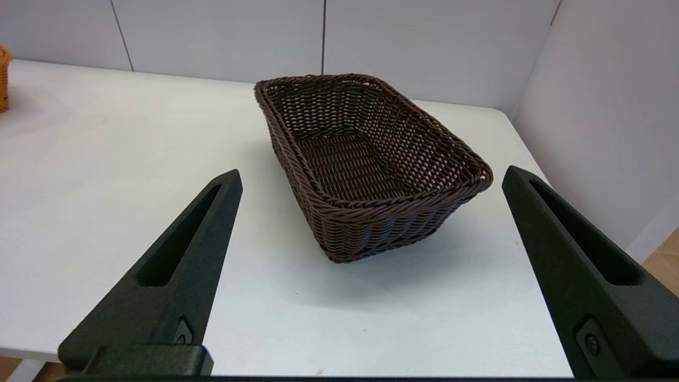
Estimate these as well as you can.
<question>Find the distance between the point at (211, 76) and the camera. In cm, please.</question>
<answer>67.2 cm</answer>
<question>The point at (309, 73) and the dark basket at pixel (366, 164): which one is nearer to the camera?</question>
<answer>the dark basket at pixel (366, 164)</answer>
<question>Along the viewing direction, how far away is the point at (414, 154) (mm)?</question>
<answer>420 mm</answer>
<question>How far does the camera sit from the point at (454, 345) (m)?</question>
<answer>0.282 m</answer>
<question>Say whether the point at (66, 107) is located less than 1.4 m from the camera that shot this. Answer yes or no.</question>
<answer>yes</answer>
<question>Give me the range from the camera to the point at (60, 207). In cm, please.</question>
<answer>37.8 cm</answer>
